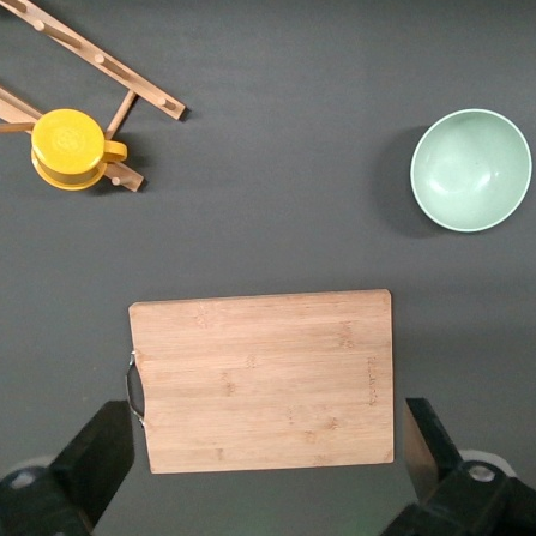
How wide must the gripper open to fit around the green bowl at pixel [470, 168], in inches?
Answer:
Just about 5.3 inches.
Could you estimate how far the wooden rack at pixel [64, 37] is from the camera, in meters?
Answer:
Maybe 0.460 meters.
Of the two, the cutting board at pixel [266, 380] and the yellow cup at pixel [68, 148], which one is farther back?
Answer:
The more distant is the cutting board.
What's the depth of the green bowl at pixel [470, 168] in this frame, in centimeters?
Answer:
55.5 centimeters, roughly.
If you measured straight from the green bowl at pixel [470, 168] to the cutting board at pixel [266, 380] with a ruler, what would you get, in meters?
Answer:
About 0.367 meters apart.
